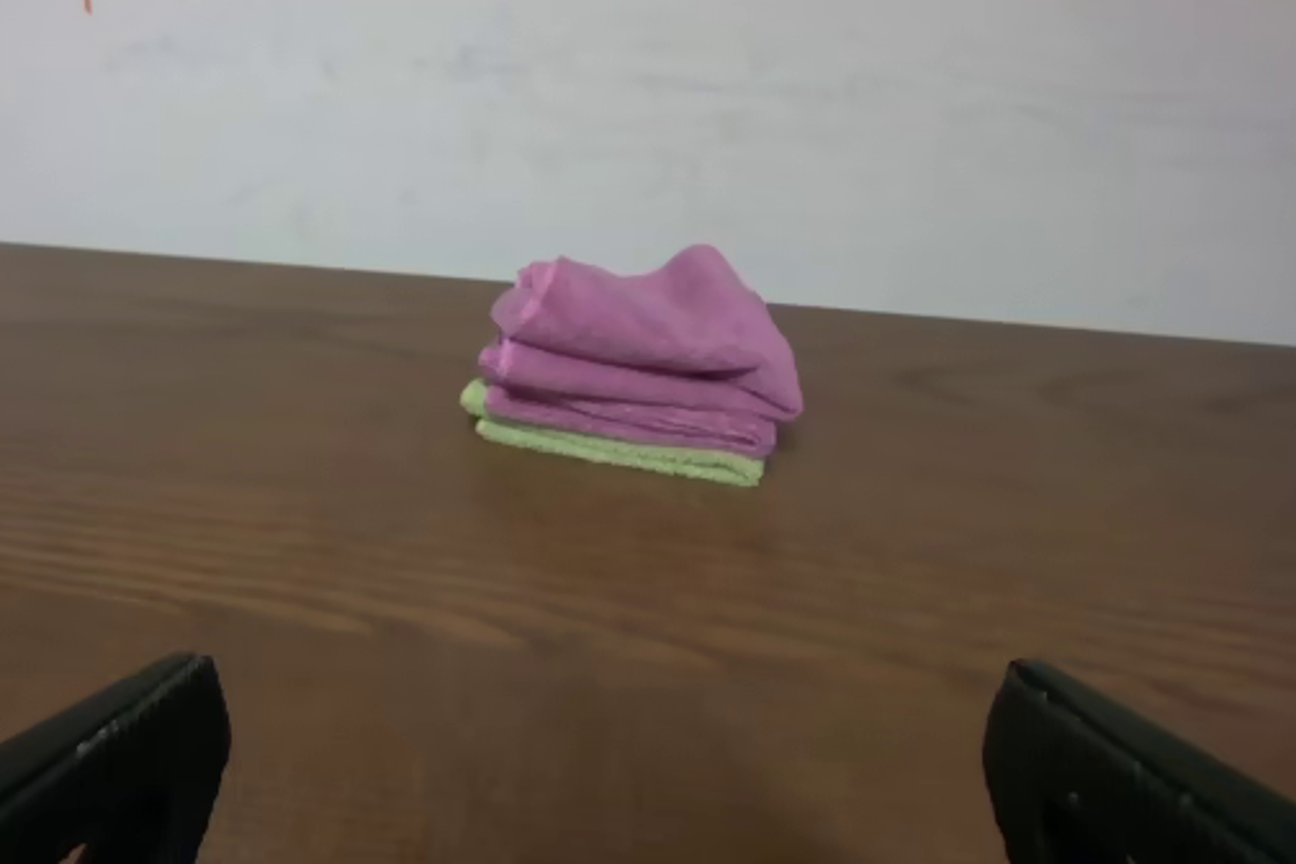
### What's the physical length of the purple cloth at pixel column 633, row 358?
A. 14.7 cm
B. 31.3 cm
A

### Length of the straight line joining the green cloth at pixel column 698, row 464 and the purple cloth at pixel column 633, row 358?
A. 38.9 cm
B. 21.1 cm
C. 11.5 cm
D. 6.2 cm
D

